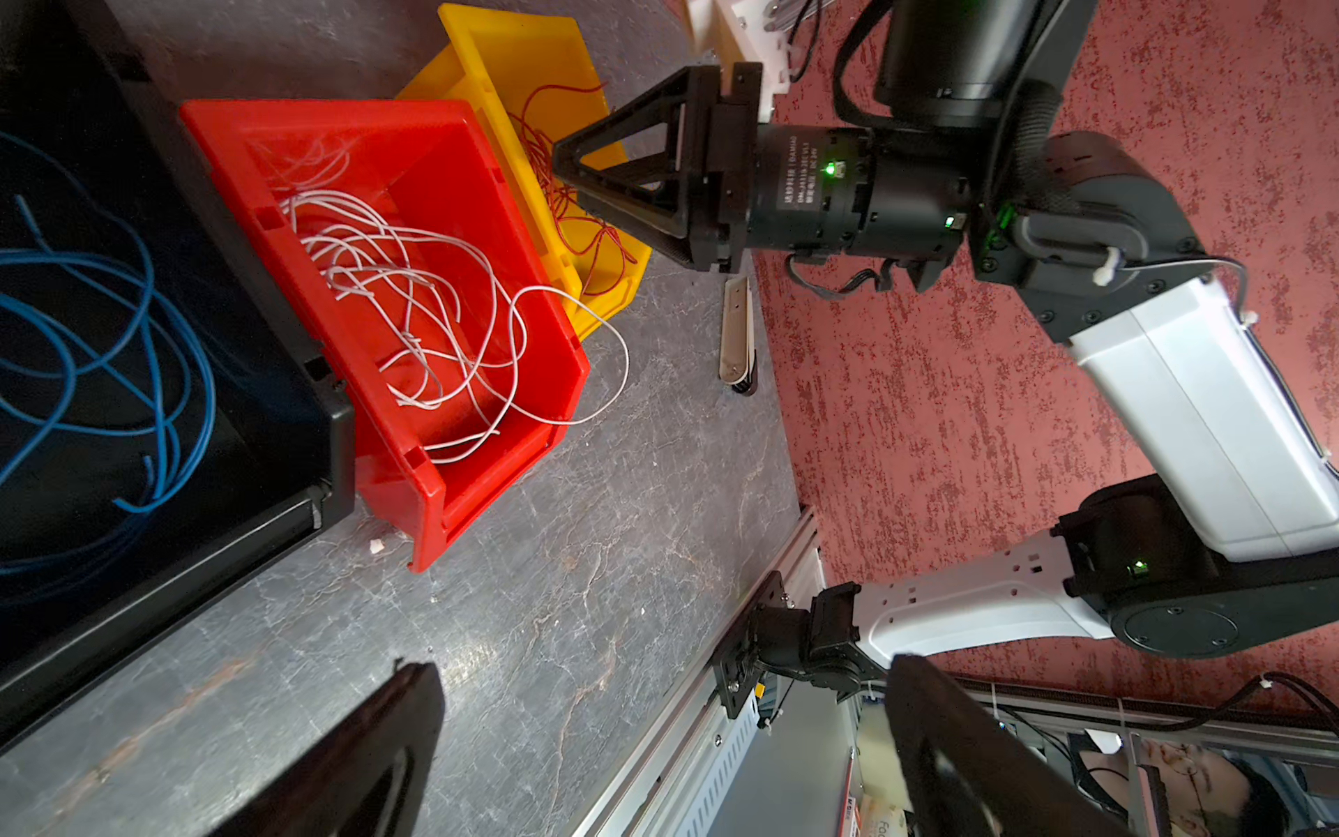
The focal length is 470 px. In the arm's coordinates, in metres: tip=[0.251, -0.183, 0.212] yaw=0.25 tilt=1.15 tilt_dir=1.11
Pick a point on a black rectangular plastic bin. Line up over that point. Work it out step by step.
Black rectangular plastic bin: pixel (333, 434)
Where the gripper would land: (278, 622)
Offset right in the picture ≈ -0.019 m (as if seen from straight overhead; perspective puts the point's pixel right of the landing spot)
Offset up in the picture ≈ 0.065 m
Picture right, in the arm's axes = (cos(yaw), sin(yaw)) = (cos(0.25), sin(0.25)) = (0.969, 0.247)
Picture up, in the arm's axes = (-sin(yaw), cos(yaw)) = (-0.247, 0.969)
Move = offset right · picture right + offset up · picture up = -0.019 · (0.969, 0.247) + 0.065 · (-0.247, 0.969) = (-0.034, 0.058) m
New position = tip + move = (0.251, -0.183) + (-0.034, 0.058) = (0.217, -0.125) m
Length of the move = √((-0.034)² + 0.058²) = 0.067 m
Lined up before the move (within 0.02 m)? 0.067 ≥ 0.02, so no
